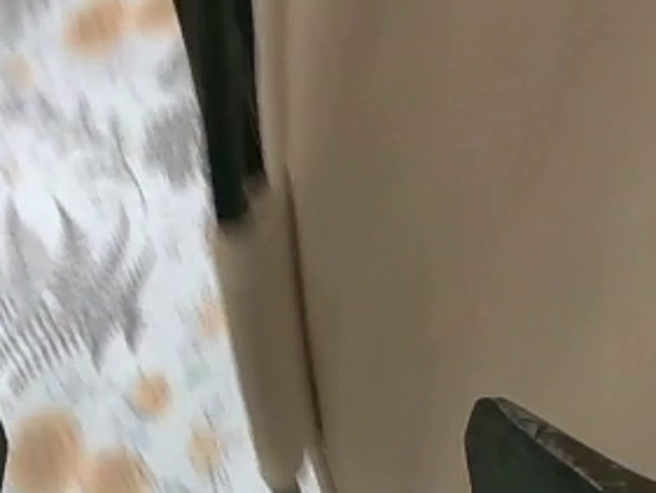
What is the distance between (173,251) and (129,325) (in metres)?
0.040

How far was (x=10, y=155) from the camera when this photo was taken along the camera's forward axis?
47.7 cm

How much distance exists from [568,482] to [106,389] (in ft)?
1.037

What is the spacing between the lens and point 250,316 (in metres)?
0.168

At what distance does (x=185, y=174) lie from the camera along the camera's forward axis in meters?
0.430

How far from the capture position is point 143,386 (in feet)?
1.271

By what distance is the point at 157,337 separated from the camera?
0.396 meters

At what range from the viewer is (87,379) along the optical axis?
399 millimetres

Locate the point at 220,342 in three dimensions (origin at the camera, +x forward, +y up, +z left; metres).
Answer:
(0.384, -0.041, 0.046)

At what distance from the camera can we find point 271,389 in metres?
0.181

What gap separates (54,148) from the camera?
468 millimetres

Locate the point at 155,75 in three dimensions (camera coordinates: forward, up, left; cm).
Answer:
(46.4, 8.6, 8.8)

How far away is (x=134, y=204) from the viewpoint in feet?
1.420

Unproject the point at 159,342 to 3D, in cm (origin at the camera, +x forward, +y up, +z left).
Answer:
(39.4, -4.2, 7.4)
